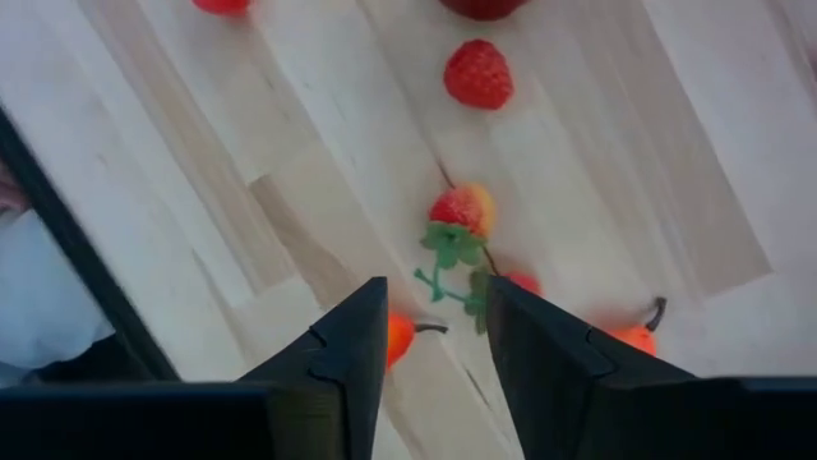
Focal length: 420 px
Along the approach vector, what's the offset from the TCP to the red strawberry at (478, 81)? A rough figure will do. 6 centimeters
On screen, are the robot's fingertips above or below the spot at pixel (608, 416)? above
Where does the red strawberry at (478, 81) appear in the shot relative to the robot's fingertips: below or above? above
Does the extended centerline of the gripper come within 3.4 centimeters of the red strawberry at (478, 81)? no
